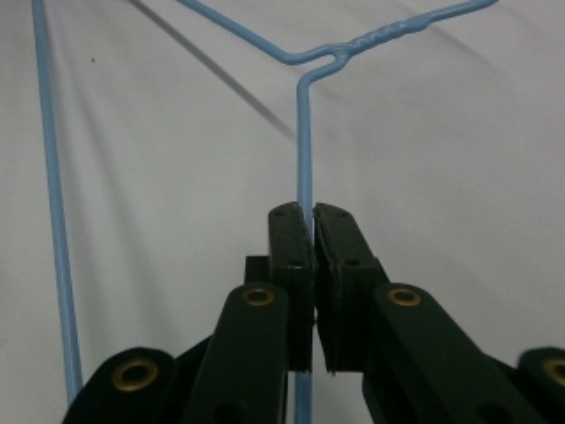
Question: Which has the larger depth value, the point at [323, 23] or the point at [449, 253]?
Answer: The point at [323, 23].

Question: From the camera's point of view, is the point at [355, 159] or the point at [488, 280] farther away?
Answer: The point at [355, 159].

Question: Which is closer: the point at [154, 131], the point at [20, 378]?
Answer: The point at [20, 378].

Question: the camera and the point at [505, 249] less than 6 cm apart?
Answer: No.

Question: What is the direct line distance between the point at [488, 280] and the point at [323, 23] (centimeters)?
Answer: About 14.4 cm.

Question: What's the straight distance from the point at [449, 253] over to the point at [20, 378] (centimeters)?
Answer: About 16.2 cm.

